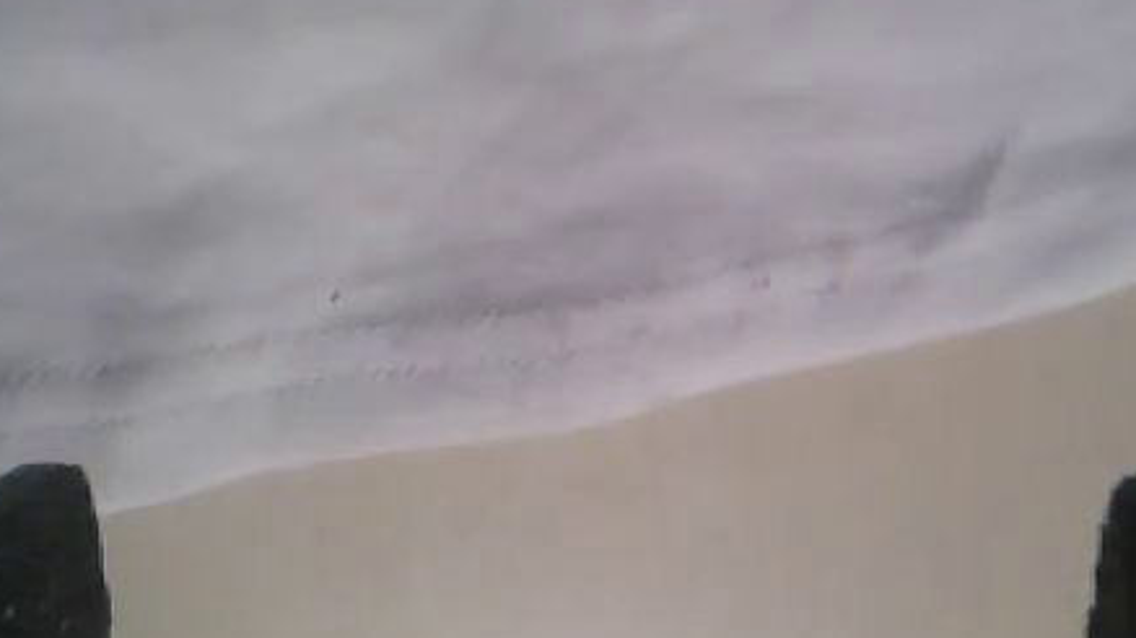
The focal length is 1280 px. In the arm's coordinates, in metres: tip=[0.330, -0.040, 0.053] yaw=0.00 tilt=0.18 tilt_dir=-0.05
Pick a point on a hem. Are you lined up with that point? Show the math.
Hem: pixel (424, 372)
Where the gripper would land: (501, 246)
Gap right in the image ≈ -0.012 m
Gap up in the image ≈ -0.019 m
Image right, in the arm's axes = (cos(yaw), sin(yaw)) = (cos(0.00), sin(0.00)) = (1.000, 0.000)
Image up, in the arm's axes = (-sin(yaw), cos(yaw)) = (0.000, 1.000)
Move = gap right * image right + gap up * image up = -0.012 * (1.000, 0.000) + (-0.019) * (0.000, 1.000) = (-0.012, -0.019) m
Target = tip + move = (0.330, -0.040) + (-0.012, -0.019) = (0.318, -0.059) m
Length of the move = sqrt((-0.012)^2 + (-0.019)^2) = 0.022 m
Lined up (within 0.02 m)? 0.022 >= 0.02, so no
